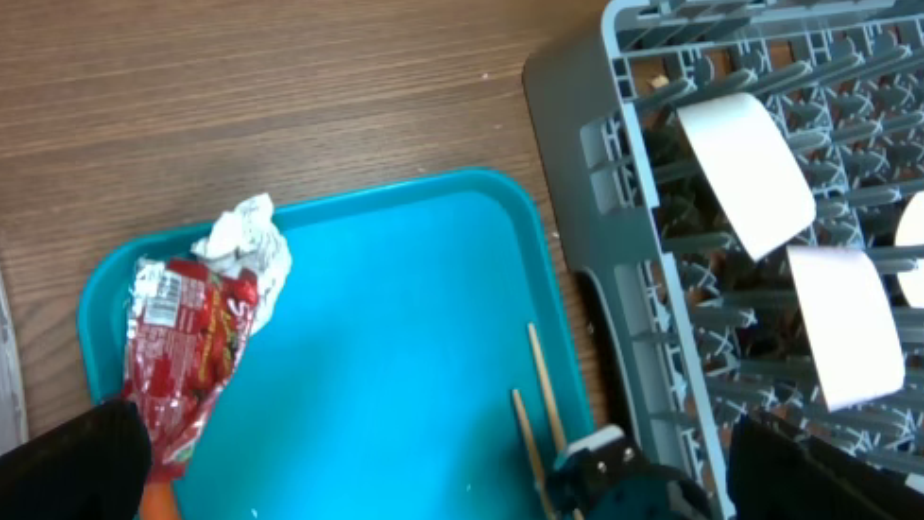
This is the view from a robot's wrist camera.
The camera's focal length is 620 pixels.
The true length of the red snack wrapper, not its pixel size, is 12.4 centimetres.
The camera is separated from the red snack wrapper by 35.3 centimetres.
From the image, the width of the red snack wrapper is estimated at 5.9 centimetres.
